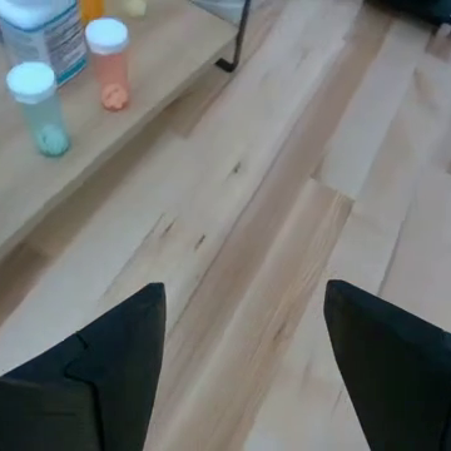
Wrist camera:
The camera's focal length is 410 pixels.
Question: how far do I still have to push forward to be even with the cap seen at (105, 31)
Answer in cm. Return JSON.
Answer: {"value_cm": 19.1}

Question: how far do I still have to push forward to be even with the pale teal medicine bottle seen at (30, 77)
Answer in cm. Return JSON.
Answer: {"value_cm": 15.5}

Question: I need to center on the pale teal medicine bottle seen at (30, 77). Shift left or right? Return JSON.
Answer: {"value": "left"}

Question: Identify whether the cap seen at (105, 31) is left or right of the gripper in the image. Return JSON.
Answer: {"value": "left"}

